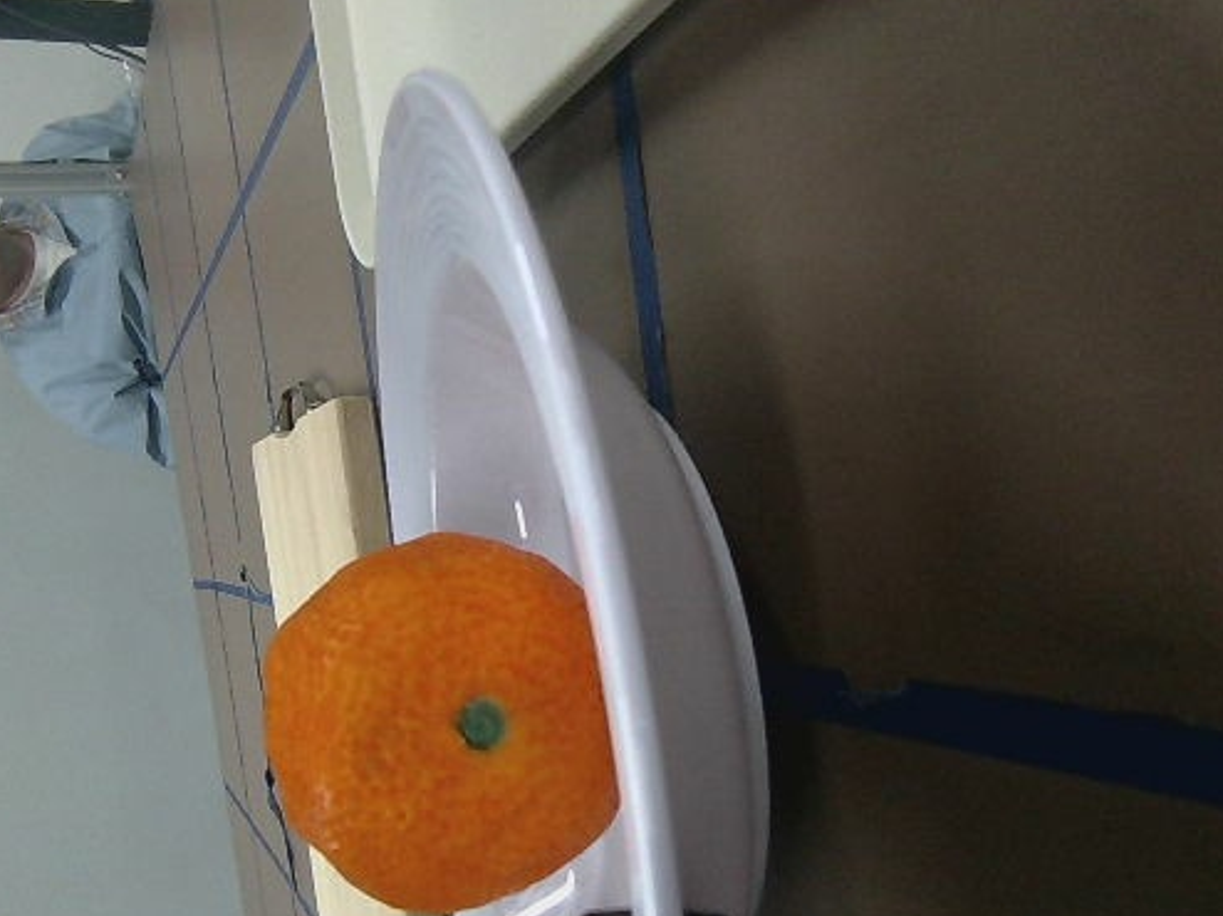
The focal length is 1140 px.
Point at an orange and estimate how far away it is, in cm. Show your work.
Location: (441, 758)
Opposite edges: (403, 546), (467, 907)
Apparent size = sqrt((467 - 403)**2 + (907 - 546)**2) = 367 px
Actual size ~ 5.6 cm
Depth = focal length * actual size / apparent size = 1140 * 5.6 / 367 = 17.4 cm
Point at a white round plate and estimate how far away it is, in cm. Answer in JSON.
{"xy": [523, 441], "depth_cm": 23.8}
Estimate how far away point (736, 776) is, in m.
0.172
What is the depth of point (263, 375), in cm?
68.9
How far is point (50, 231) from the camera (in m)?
1.776
